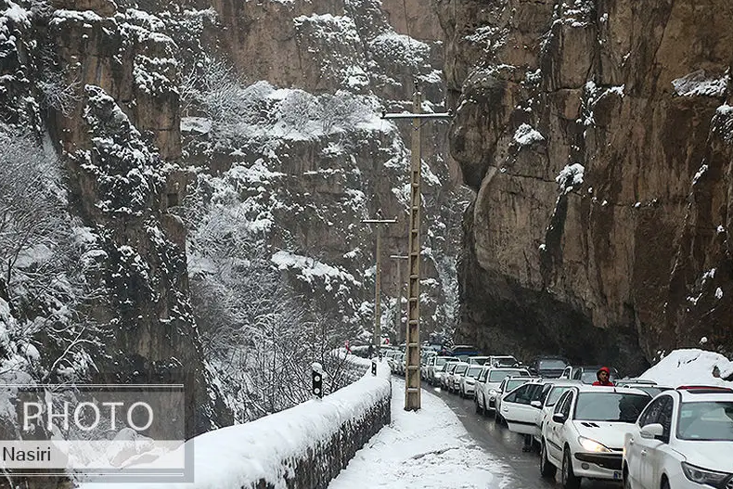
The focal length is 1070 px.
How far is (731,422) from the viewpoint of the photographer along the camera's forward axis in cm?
1108

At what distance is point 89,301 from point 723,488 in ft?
164

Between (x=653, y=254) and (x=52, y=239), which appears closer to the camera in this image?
(x=653, y=254)

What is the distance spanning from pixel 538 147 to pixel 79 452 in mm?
35653

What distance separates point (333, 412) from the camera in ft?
48.6

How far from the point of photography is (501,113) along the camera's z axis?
61.1 metres

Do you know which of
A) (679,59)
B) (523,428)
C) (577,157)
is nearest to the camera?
(523,428)

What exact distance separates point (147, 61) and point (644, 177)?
46.8 m

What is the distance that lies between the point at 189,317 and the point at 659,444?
5820 centimetres

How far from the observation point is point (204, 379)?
62.0m

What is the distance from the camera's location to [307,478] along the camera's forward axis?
11.7 metres

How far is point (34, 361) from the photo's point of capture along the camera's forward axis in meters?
29.6

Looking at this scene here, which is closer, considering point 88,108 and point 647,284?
point 647,284

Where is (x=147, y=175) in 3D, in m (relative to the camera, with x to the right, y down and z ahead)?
(-14.55, -4.58, 71.60)

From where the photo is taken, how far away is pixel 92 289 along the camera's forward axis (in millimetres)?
57368

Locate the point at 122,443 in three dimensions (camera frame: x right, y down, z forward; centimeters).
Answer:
(-702, 575, 3107)

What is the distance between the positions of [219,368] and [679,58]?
128ft

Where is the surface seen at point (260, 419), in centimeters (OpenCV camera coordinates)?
(-109, 179, 1099)

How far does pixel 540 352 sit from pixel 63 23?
38.9 metres

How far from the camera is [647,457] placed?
449 inches

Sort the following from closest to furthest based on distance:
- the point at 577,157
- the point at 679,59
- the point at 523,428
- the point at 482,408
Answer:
the point at 523,428, the point at 482,408, the point at 679,59, the point at 577,157

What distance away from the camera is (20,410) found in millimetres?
24038
